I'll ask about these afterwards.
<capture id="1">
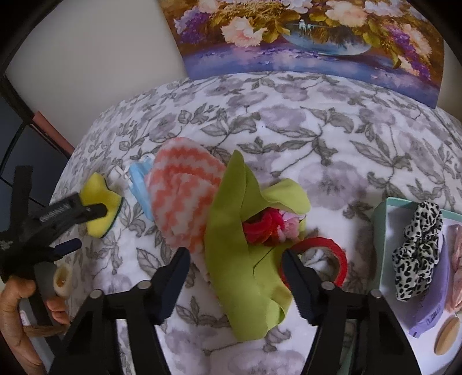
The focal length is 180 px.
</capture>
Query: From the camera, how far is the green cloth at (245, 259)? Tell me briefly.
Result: About 141 mm from the camera.
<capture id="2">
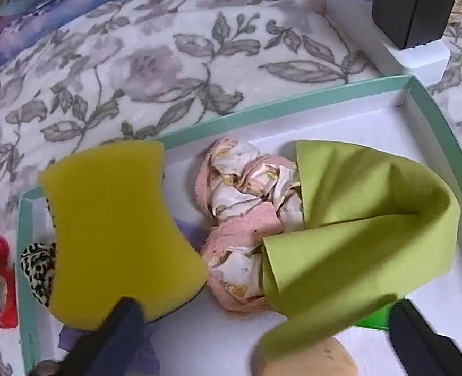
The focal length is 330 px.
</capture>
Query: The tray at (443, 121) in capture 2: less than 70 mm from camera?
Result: no
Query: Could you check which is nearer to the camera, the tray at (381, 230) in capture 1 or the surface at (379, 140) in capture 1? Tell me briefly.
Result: The tray at (381, 230) in capture 1.
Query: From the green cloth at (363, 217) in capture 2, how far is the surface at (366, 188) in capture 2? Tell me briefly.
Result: Close to 15 mm.
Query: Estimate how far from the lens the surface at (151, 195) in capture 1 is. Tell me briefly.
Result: The surface at (151, 195) in capture 1 sits about 148 mm away.
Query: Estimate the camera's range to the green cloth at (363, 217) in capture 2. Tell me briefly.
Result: The depth is 146 mm.
